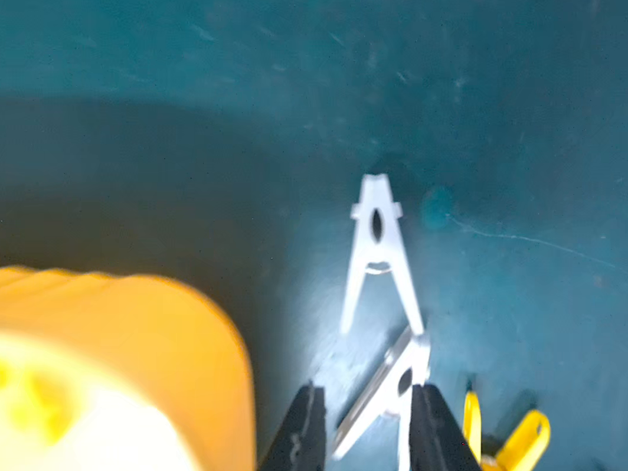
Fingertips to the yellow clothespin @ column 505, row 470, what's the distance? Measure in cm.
9.6 centimetres

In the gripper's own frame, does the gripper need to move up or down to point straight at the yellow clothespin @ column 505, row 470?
down

